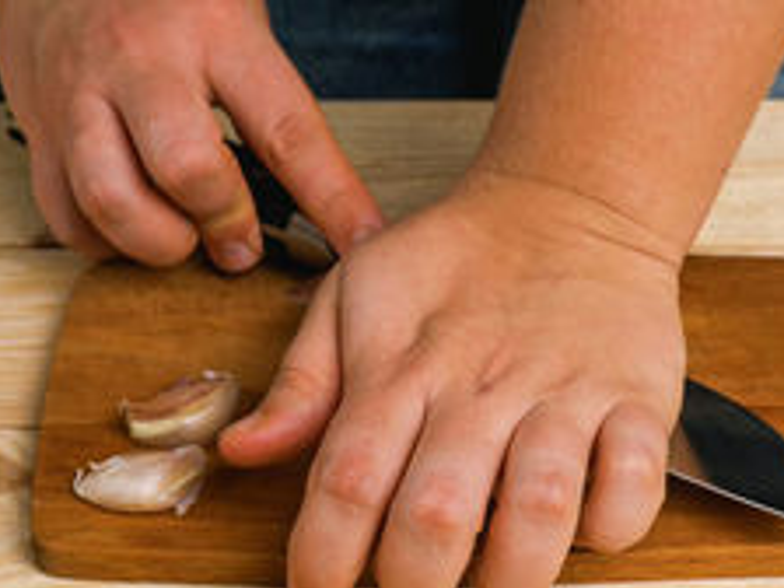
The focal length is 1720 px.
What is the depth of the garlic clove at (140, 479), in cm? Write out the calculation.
Opposite edges: (71, 490), (206, 476)
Real size ≈ 6.2 cm
Apparent size = √((206 - 71)² + (490 - 476)²) = 136 px
Depth = focal length · real size / apparent size = 1720 · 6.2 / 136 = 78.4 cm
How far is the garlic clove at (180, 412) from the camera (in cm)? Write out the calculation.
Opposite edges: (127, 434), (240, 391)
Real size ≈ 5.8 cm
Apparent size = √((240 - 127)² + (434 - 391)²) = 121 px
Depth = focal length · real size / apparent size = 1720 · 5.8 / 121 = 82.4 cm
